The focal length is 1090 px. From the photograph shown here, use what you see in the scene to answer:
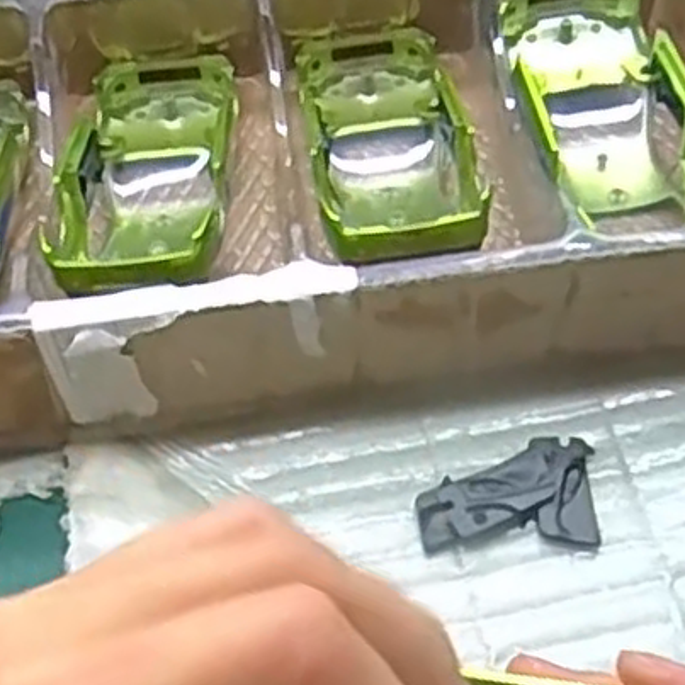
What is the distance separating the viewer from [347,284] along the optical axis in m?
0.304

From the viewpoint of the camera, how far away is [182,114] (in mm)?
411

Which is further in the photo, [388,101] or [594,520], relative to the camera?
[388,101]

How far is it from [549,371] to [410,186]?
0.285 ft

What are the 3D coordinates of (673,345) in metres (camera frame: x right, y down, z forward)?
(0.102, 0.001, 0.338)

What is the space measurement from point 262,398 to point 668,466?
12.3 centimetres

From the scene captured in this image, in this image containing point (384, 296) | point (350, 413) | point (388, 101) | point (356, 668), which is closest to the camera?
point (356, 668)

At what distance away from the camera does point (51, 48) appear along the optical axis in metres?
0.387

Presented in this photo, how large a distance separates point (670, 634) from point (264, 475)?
122 mm

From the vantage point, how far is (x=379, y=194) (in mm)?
383

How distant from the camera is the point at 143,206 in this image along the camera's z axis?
0.381 m

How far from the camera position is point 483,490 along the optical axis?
12.42 inches

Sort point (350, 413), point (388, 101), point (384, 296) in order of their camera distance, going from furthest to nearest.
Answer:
point (388, 101)
point (350, 413)
point (384, 296)

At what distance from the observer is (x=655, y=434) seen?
1.086ft

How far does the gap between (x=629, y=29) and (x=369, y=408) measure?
183mm

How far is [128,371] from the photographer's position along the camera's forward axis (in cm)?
31.4

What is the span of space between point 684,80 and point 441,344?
0.422ft

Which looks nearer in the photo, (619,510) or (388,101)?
(619,510)

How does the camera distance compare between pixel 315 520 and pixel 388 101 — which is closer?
pixel 315 520

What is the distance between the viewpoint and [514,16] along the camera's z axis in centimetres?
40.8

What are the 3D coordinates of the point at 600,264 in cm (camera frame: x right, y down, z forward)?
(7.3, -2.2, 31.0)

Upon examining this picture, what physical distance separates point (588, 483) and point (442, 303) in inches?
2.67

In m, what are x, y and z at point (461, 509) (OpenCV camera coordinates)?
(0.034, 0.047, 0.312)
